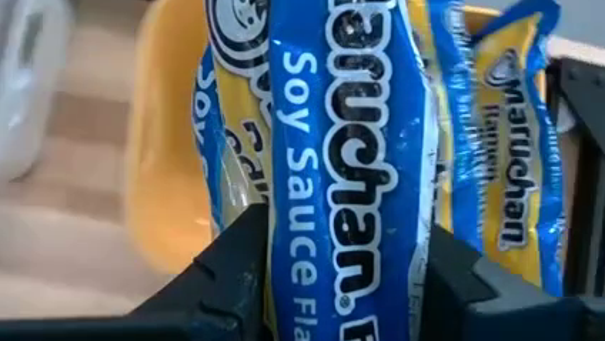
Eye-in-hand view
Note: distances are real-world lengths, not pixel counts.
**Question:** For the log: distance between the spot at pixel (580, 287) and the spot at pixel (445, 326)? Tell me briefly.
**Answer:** Estimated: 30.5 cm.

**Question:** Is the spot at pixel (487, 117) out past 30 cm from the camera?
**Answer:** Nope.

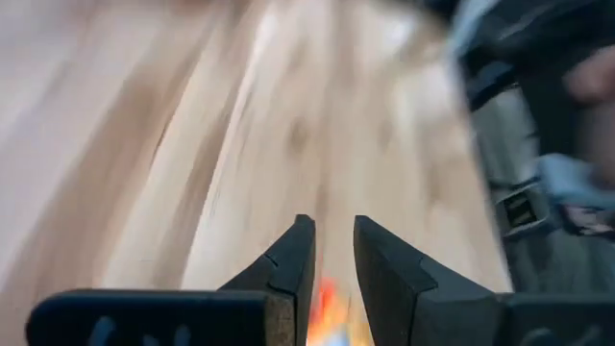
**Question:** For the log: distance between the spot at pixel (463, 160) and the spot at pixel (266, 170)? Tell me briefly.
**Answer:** Estimated: 28.9 cm.

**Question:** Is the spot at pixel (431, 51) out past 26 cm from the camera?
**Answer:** Yep.

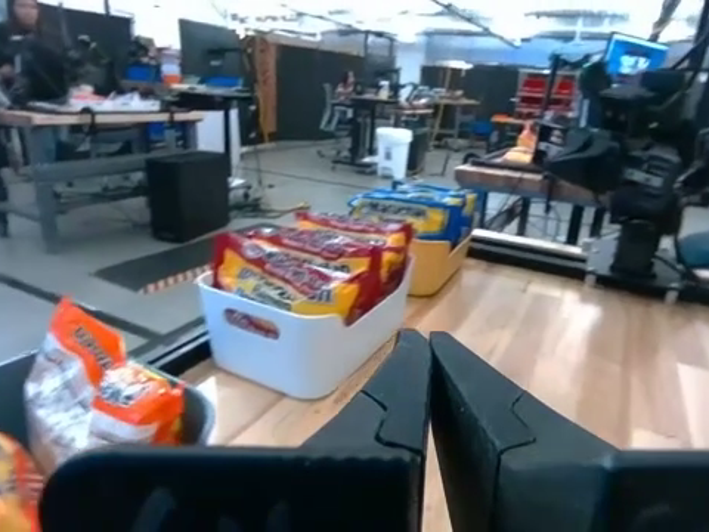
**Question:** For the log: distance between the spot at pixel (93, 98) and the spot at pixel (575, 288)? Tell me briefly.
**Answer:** Estimated: 378.1 cm.

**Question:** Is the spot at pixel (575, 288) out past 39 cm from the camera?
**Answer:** Yep.

